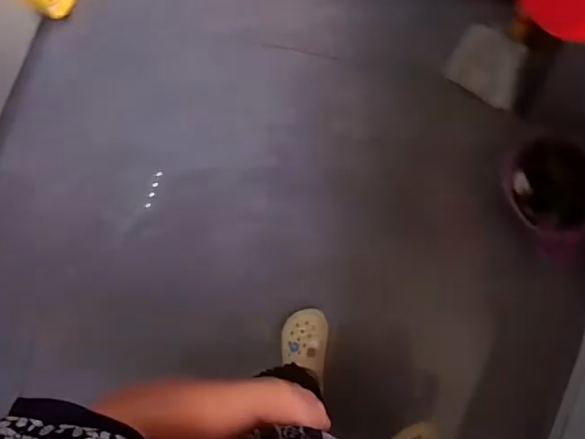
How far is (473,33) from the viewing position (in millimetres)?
1392

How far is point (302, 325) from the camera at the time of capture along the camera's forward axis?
4.013ft

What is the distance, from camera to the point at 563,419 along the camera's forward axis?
1.095m

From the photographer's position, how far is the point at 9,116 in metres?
1.595

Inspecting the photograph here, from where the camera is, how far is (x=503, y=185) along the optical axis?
3.793ft

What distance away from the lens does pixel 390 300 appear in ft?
5.844

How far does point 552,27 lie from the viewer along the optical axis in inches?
23.08

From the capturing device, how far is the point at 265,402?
0.476 meters

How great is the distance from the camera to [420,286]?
1679 millimetres
